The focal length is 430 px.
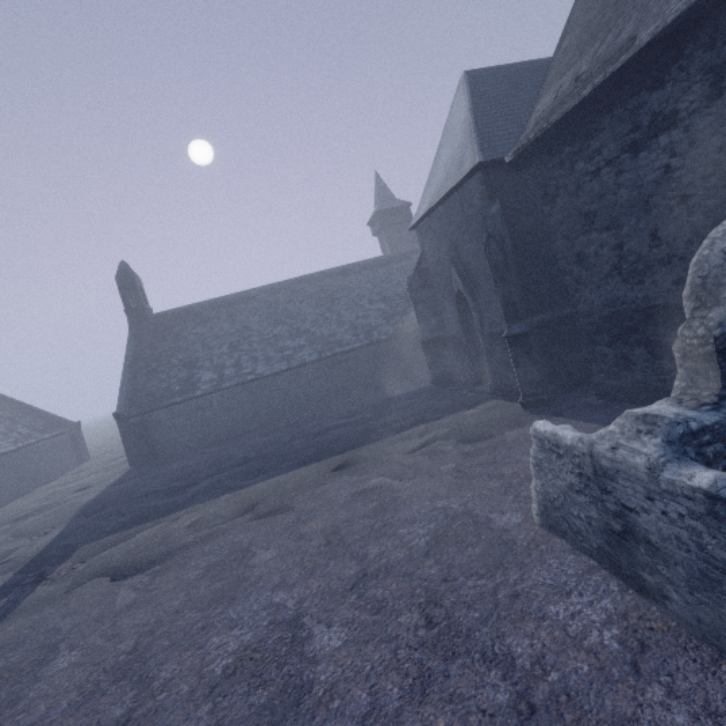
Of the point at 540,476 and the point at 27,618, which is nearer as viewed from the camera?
the point at 540,476

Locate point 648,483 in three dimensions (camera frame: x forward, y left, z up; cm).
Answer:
(401, -269, -112)

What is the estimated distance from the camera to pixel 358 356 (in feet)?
89.9

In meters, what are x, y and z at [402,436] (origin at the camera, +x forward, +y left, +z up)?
(14.36, -1.32, -2.38)

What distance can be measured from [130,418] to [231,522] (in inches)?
671

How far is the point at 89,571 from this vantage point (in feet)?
35.7

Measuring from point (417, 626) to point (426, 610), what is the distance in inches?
11.2

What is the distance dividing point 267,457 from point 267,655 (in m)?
11.8

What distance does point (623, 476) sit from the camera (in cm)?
435

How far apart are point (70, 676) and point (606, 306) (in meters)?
12.5

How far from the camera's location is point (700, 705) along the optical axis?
3.48 meters

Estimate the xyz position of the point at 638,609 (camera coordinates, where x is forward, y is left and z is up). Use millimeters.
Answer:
(4574, -2930, -2597)

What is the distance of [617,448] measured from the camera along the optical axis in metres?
4.39

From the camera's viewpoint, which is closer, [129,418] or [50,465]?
[129,418]

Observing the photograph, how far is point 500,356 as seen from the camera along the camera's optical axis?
14.9 m

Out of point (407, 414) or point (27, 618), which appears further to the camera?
point (407, 414)

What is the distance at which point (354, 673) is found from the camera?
4.99 metres

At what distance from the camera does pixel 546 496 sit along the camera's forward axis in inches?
245

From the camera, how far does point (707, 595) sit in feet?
12.3

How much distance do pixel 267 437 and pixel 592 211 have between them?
1735 centimetres

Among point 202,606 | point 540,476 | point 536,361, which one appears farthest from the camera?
point 536,361

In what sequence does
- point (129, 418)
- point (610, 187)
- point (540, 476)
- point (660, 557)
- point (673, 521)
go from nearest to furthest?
point (673, 521), point (660, 557), point (540, 476), point (610, 187), point (129, 418)

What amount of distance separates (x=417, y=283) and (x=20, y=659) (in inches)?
676
